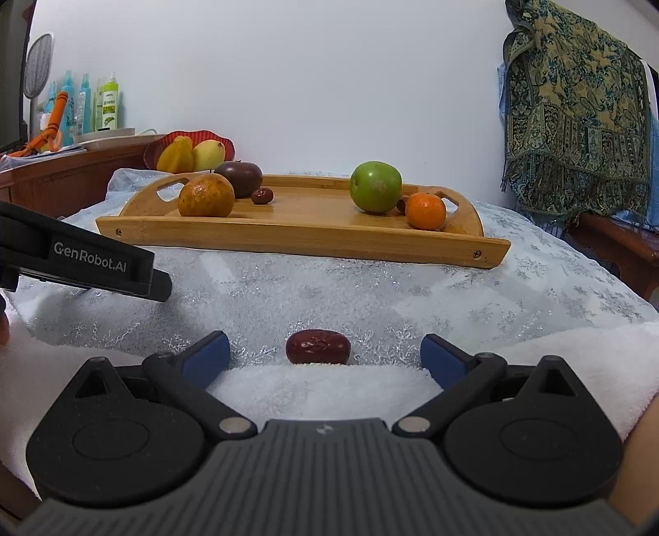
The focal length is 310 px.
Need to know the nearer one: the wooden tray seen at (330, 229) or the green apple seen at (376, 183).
wooden tray
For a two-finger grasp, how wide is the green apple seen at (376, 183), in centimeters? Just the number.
5.7
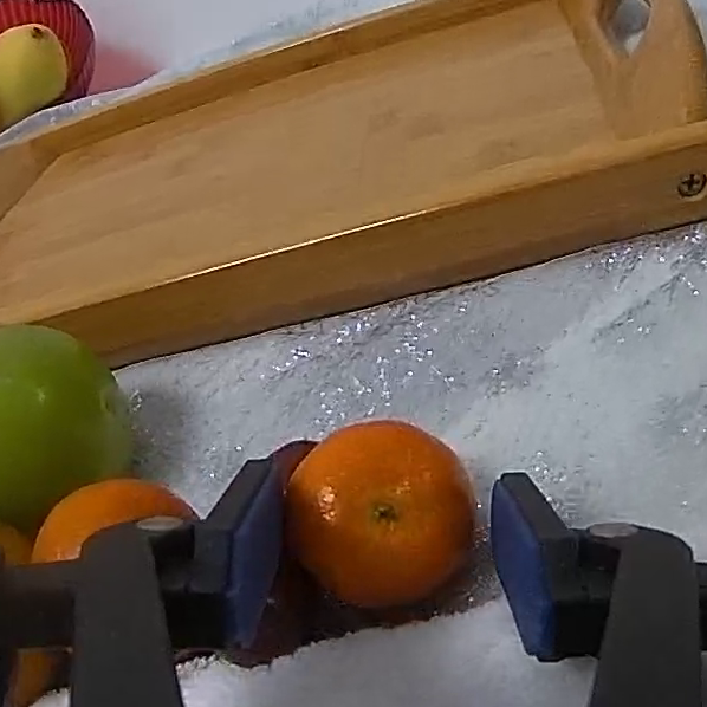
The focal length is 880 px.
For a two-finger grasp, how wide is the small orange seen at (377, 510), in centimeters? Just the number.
3.1
